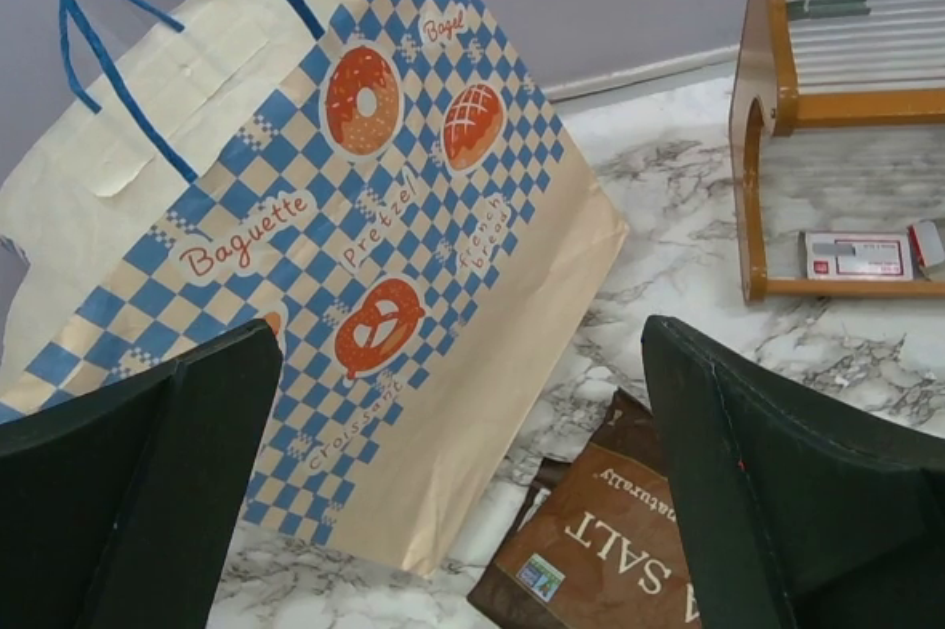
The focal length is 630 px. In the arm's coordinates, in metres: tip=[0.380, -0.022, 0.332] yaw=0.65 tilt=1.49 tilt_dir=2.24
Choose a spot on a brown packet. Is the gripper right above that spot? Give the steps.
Brown packet: at (591, 557)
Where the gripper would land: (570, 546)
Error right in the picture ≈ 0.012 m
Error up in the picture ≈ -0.007 m
Picture right, in the arm's axes = (cos(yaw), sin(yaw)) = (cos(0.65), sin(0.65)) = (0.796, 0.605)
Picture up, in the arm's axes = (-sin(yaw), cos(yaw)) = (-0.605, 0.796)
Move = error right × picture right + error up × picture up = 0.012 × (0.796, 0.605) + (-0.007) × (-0.605, 0.796) = (0.014, 0.002) m
New position = tip + move = (0.380, -0.022) + (0.014, 0.002) = (0.394, -0.020) m
Distance to move = √(0.014² + 0.002²) = 0.014 m
Lined up (within 0.02 m)? 0.014 < 0.02, so yes
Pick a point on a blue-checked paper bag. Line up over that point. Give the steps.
Blue-checked paper bag: at (425, 253)
Where the gripper would land: (570, 546)
Error right in the picture ≈ -0.049 m
Error up in the picture ≈ 0.110 m
Picture right, in the arm's axes = (cos(yaw), sin(yaw)) = (cos(0.65), sin(0.65)) = (0.796, 0.605)
Picture up, in the arm's axes = (-sin(yaw), cos(yaw)) = (-0.605, 0.796)
Move = error right × picture right + error up × picture up = -0.049 × (0.796, 0.605) + 0.110 × (-0.605, 0.796) = (-0.106, 0.058) m
New position = tip + move = (0.380, -0.022) + (-0.106, 0.058) = (0.274, 0.036) m
Distance to move = √((-0.106)² + 0.058²) = 0.121 m
Already lined up (within 0.02 m)? 0.121 ≥ 0.02, so no
